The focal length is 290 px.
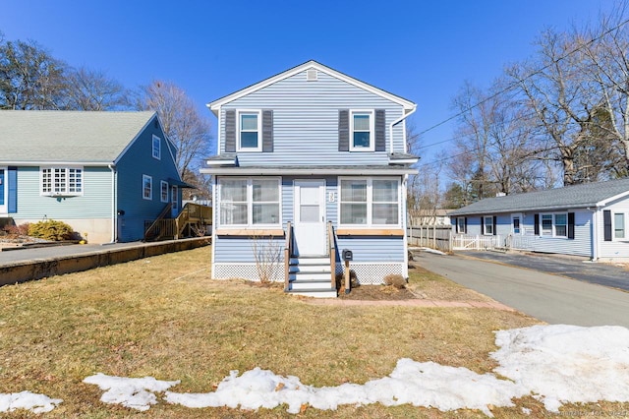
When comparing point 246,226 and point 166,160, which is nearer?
point 246,226

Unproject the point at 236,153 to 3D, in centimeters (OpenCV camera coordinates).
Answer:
(-247, -175, 909)

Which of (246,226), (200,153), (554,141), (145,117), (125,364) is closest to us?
(125,364)

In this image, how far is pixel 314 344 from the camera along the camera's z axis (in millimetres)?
4250

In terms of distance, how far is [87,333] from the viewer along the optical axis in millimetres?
4359

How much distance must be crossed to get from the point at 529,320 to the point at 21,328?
28.7 ft

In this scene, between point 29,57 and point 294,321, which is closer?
point 294,321

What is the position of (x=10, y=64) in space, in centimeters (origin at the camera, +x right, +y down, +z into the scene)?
(-2784, -1327, 2638)

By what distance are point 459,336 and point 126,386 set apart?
183 inches

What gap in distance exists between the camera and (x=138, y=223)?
1720 centimetres

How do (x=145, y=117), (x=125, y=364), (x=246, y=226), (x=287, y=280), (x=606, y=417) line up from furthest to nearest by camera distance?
(x=145, y=117)
(x=246, y=226)
(x=287, y=280)
(x=125, y=364)
(x=606, y=417)

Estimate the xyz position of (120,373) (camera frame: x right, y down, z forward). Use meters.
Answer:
(-2.25, 1.90, 3.35)

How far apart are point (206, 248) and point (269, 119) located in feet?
33.0

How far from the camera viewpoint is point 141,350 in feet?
12.8

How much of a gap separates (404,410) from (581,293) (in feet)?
26.8

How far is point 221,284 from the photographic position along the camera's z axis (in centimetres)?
766

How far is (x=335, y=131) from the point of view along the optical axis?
368 inches

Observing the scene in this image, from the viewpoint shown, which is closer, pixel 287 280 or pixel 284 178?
pixel 287 280

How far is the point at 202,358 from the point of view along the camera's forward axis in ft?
12.3

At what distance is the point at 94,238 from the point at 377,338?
53.0 feet

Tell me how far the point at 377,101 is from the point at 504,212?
16.5 metres

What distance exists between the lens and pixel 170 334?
174 inches

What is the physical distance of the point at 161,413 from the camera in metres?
2.69
